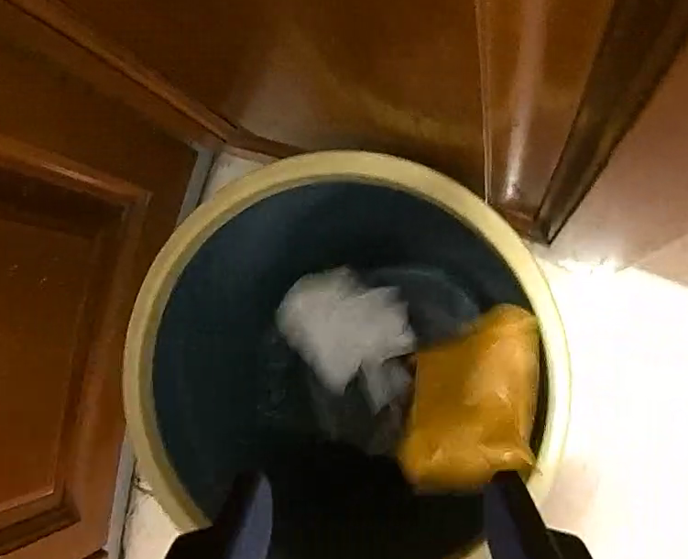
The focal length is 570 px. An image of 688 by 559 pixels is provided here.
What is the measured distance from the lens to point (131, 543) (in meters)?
0.53

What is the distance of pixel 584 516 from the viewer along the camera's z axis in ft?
1.47

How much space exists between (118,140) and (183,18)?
23.2 centimetres

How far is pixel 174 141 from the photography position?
45.2cm

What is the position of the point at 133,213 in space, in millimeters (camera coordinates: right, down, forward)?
(-171, -56, 433)

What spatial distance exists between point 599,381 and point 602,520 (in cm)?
13.2

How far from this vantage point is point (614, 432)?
44.8 cm

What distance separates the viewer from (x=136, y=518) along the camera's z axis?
53.6 cm

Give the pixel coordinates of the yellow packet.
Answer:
(470, 404)

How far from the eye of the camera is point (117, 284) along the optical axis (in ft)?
1.44

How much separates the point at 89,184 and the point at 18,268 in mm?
81

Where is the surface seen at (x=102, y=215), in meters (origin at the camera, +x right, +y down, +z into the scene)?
(-0.185, -0.052, 0.401)

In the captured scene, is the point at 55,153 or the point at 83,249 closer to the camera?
the point at 55,153

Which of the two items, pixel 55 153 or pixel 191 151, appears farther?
pixel 191 151

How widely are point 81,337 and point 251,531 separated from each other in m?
0.36

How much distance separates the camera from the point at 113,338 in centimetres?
45.0

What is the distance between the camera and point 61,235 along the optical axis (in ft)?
1.20
